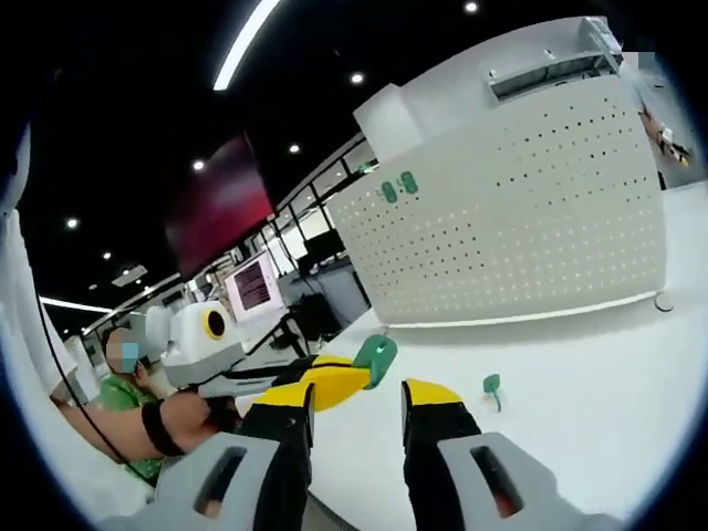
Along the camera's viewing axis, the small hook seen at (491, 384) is 248 millimetres out.
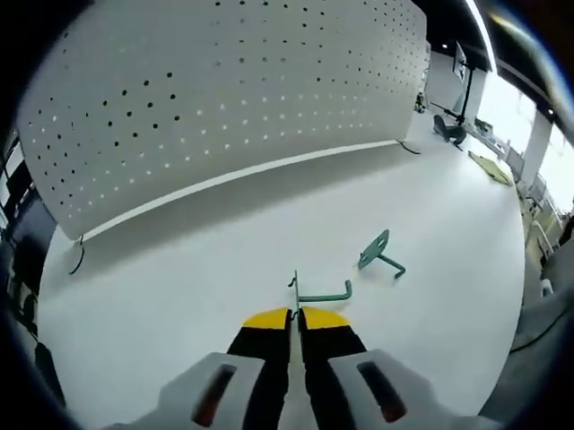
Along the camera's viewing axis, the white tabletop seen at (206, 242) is 172 millimetres out.
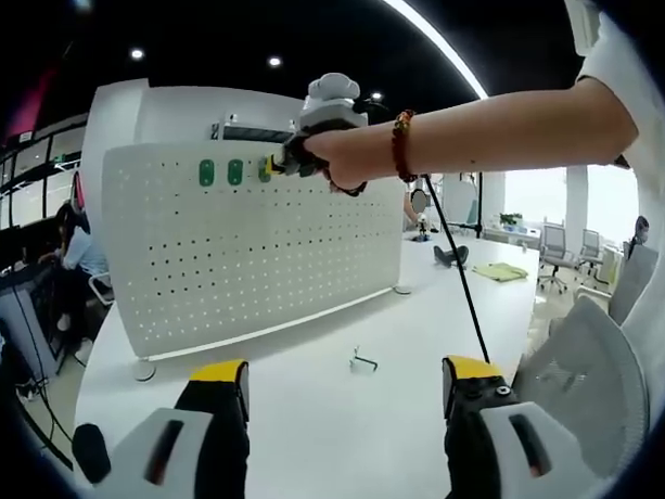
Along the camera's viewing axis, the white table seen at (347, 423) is 229 millimetres out.
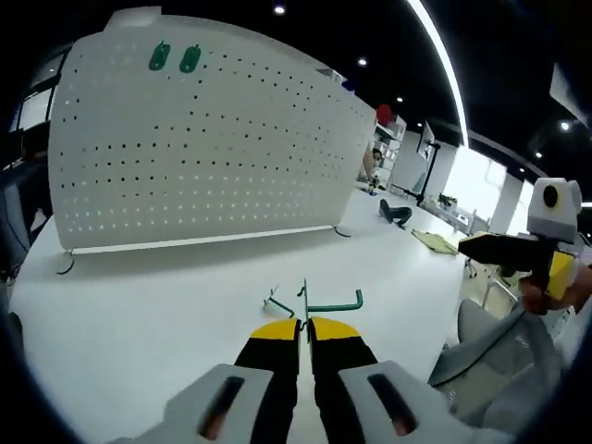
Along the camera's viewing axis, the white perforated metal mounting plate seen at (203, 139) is 257 millimetres out.
